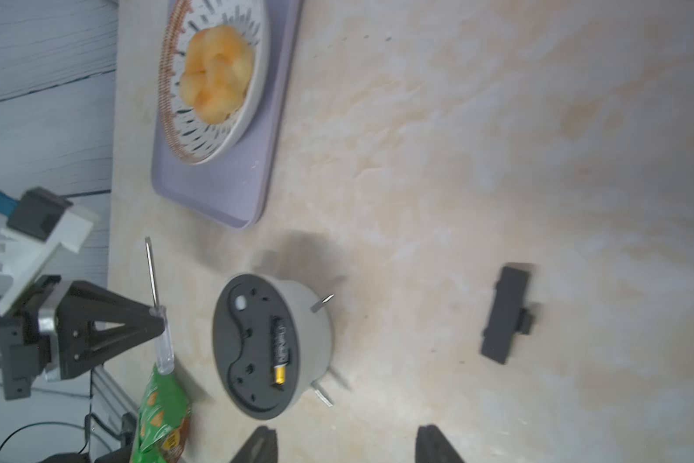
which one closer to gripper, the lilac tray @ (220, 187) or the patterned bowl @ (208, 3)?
The lilac tray
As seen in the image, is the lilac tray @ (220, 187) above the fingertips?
Yes
